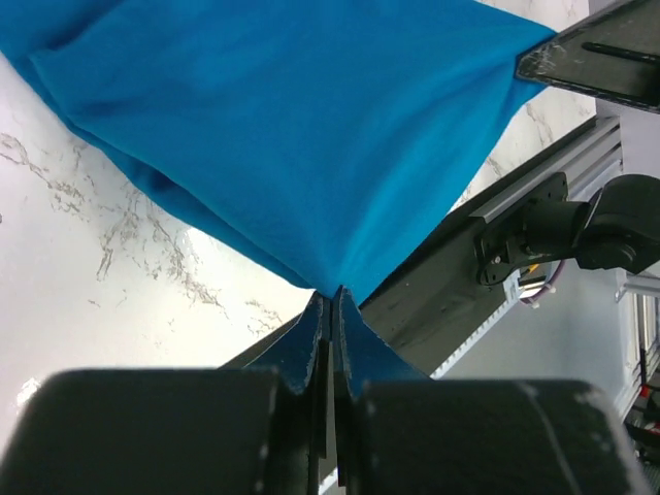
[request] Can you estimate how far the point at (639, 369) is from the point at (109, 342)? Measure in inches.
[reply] 38.5 in or so.
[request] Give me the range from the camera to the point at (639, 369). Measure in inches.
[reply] 32.3 in.
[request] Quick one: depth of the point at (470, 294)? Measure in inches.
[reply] The point at (470, 294) sits about 17.1 in away.
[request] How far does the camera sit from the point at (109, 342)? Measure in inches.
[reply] About 9.2 in.
